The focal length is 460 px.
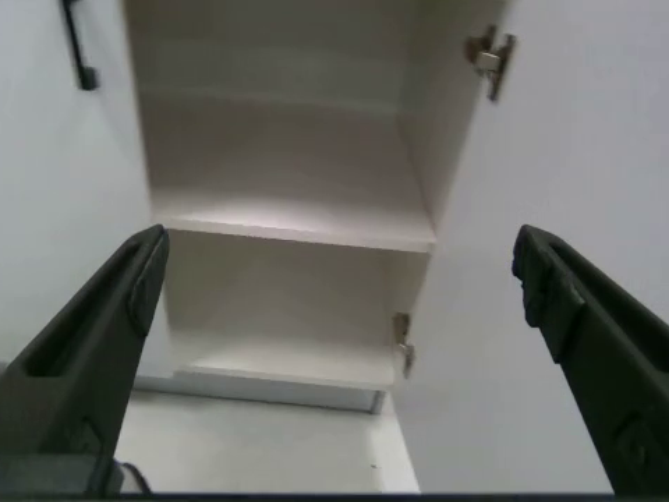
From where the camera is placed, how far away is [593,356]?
0.303 ft

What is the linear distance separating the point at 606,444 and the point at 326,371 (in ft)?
2.180

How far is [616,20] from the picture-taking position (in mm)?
303

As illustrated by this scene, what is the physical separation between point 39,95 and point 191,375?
503 millimetres

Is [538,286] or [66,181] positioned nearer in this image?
[538,286]

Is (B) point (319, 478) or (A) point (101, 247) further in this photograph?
(B) point (319, 478)

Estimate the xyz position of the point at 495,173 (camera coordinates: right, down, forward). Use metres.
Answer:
(0.154, -0.075, 0.445)

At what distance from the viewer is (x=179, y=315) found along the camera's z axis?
2.549 feet

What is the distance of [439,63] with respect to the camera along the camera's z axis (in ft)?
2.056

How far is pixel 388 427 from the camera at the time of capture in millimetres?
801

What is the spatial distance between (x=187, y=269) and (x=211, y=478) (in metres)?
0.366

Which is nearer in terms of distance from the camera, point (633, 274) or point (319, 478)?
point (633, 274)

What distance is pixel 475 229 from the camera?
0.479 meters

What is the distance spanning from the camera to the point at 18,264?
59.3cm

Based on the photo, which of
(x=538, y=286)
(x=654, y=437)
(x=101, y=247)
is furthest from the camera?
(x=101, y=247)

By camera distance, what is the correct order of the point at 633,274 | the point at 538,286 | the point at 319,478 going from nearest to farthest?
1. the point at 538,286
2. the point at 633,274
3. the point at 319,478

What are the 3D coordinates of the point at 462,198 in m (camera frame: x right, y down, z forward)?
(0.140, -0.058, 0.512)

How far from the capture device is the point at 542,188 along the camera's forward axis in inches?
14.62

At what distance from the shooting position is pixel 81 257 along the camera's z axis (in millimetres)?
584

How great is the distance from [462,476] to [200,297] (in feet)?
1.712

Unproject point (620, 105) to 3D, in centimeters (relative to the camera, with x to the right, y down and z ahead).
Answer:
(18.3, -9.3, 29.6)

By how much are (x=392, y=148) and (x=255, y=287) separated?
13.91 inches

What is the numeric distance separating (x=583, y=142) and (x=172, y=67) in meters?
0.782
